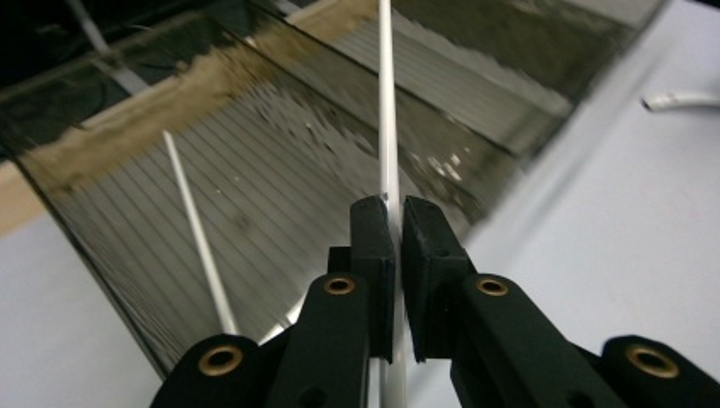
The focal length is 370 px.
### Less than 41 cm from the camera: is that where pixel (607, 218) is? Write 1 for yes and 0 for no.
1

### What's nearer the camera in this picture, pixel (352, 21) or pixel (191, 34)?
pixel (191, 34)

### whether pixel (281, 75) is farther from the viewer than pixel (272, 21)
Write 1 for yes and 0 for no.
0

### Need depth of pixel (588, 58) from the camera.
roughly 31.0 cm

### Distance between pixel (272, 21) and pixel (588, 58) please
roughly 26.5 cm

